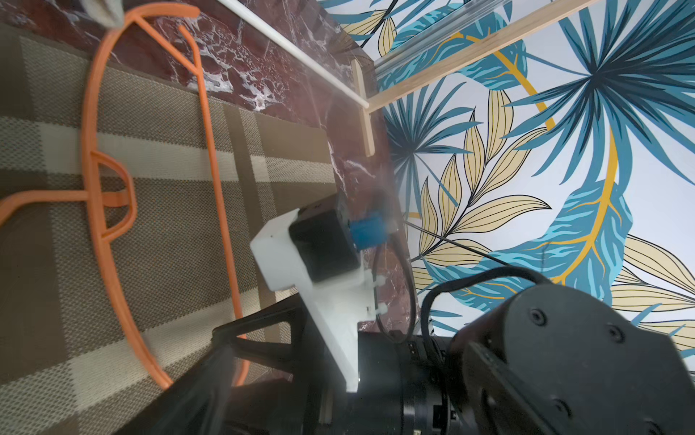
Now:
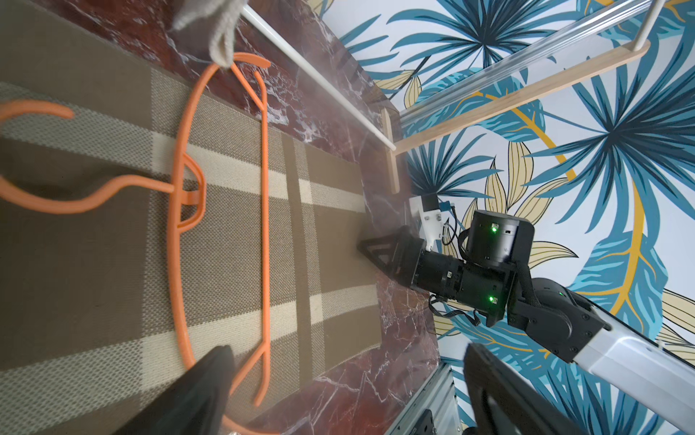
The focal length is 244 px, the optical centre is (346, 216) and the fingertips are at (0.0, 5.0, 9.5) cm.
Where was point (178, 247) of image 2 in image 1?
[109, 257]
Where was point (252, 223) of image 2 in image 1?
[195, 214]
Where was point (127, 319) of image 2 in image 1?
[46, 344]
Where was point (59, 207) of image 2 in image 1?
out of view
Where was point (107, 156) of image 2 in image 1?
out of view
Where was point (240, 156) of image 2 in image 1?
[169, 138]
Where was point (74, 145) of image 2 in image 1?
out of view
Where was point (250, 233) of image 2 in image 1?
[194, 226]
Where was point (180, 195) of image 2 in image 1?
[98, 199]
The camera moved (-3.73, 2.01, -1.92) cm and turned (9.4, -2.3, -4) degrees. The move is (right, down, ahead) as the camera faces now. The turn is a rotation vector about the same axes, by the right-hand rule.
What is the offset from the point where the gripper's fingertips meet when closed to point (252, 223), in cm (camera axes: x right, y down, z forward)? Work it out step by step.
Match in image 1: (195, 214)
Lens distortion: small
Without the rotation = (195, 214) rotated by (-9.4, 2.3, 4) degrees = (206, 244)
Disparity in x = 206 − 252 = -46 px
Pixels from centre = 206 − 346 = -140 px
Depth = (focal length × move right − pixels from centre × move ahead) / disparity = (244 × (-3.73) − (-140) × (-1.92)) / (-46) = (-910.12 − 268.8) / (-46) = -1178.92 / (-46) = 25.6 cm
Right of the camera = (x − centre x) × depth / focal length = (252 − 346) × 25.6 / 244 = -9.9 cm
Down from the camera = (y − centre y) × depth / focal length = (223 − 216) × 25.6 / 244 = 0.7 cm
Offset = (right, down, depth) − fingertips = (-9.9, 0.7, 25.6) − (0.0, 5.0, 9.5) = (-9.9, -4.3, 16.1) cm
Between the fingers? no
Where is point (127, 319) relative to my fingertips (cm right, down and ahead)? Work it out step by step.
Match in image 1: (46, 344)
Lens distortion: small
Without the rotation = (46, 344) rotated by (-9.4, 2.3, 4) degrees = (33, 369)
Disparity in x = 33 − 127 = -94 px
Pixels from centre = 33 − 346 = -313 px
Depth = (focal length × move right − pixels from centre × move ahead) / disparity = (244 × (-3.73) − (-313) × (-1.92)) / (-94) = (-910.12 − 600.96) / (-94) = -1511.08 / (-94) = 16.1 cm
Right of the camera ≈ -14.5 cm
Down from the camera ≈ 6.4 cm
Offset = (right, down, depth) − fingertips = (-14.5, 6.4, 16.1) − (0.0, 5.0, 9.5) = (-14.5, 1.4, 6.6) cm
Between the fingers? no
